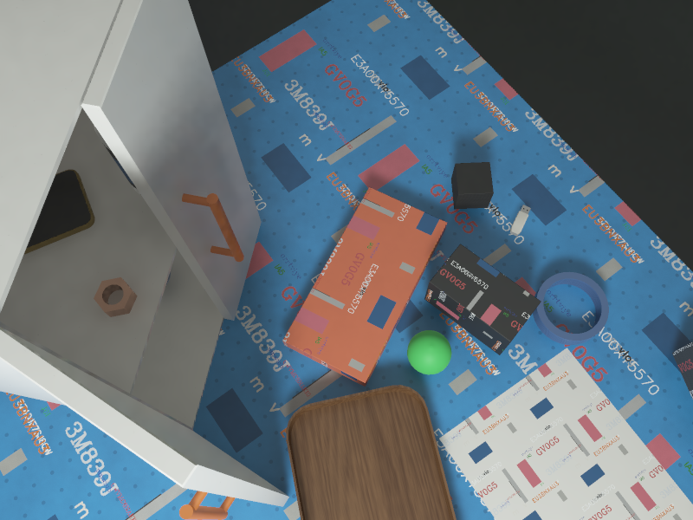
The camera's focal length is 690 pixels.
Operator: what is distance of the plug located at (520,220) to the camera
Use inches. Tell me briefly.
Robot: 38 in.
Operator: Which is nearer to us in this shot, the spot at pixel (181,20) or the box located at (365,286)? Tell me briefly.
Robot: Closer: the spot at pixel (181,20)
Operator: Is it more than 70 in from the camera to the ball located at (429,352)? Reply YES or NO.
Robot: NO
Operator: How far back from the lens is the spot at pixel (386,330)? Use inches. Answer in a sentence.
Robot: The depth is 35 in.
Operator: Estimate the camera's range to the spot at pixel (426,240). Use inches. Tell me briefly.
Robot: Around 37 in.
